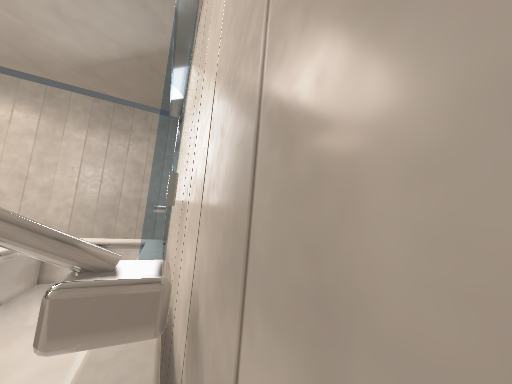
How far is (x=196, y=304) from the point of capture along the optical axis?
382mm

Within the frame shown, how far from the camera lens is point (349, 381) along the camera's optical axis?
82 mm

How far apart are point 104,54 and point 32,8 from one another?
58.7 centimetres

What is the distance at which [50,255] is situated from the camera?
0.314 meters

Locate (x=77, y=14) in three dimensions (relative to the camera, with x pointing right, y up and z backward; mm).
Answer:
(-1707, 1698, -1879)

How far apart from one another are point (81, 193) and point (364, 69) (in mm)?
4227

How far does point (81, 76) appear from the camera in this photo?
281.1cm

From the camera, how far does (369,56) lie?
0.093m

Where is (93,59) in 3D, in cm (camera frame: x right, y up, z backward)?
(-203.1, 165.6, -245.6)

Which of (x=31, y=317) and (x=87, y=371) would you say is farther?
(x=31, y=317)

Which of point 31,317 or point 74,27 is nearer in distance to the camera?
point 31,317

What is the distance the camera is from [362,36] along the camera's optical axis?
0.098 meters

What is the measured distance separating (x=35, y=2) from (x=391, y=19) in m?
3.160

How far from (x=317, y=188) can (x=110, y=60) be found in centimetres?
339.9

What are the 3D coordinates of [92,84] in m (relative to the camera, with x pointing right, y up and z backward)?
(-2.481, 1.631, -2.982)

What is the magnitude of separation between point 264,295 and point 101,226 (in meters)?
4.067

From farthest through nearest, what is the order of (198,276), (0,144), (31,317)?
(0,144), (31,317), (198,276)

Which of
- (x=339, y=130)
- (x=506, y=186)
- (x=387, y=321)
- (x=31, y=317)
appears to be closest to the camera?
(x=506, y=186)

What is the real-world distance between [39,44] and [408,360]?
383.1 cm

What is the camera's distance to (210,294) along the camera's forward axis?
298 millimetres

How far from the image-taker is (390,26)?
0.085 meters

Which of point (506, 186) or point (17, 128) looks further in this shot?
point (17, 128)

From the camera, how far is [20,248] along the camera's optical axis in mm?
302
